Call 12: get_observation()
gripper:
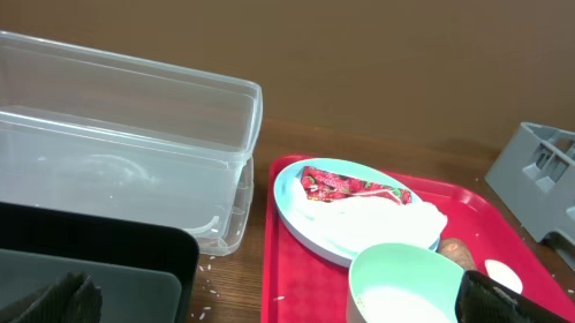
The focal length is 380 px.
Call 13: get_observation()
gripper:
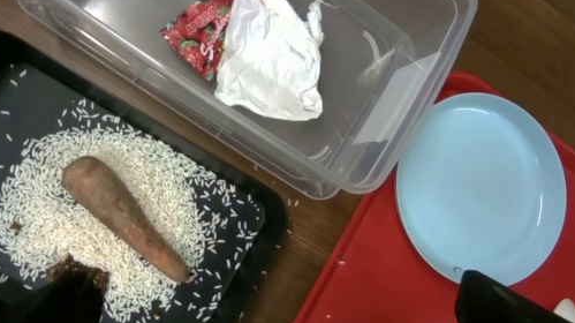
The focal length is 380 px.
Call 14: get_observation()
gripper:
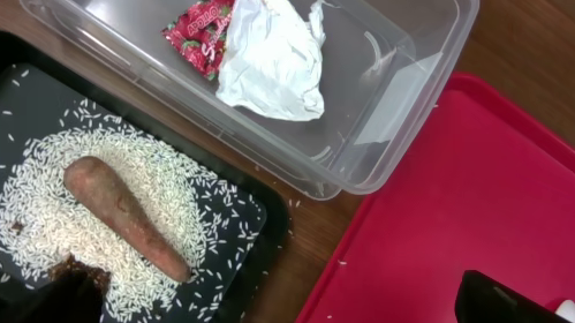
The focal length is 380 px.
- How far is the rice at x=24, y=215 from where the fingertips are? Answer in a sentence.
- It measures 11.0 in.
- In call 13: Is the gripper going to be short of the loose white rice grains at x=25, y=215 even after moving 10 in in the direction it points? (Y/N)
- N.
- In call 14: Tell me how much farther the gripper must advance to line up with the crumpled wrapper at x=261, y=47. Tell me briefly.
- Approximately 9.5 in.
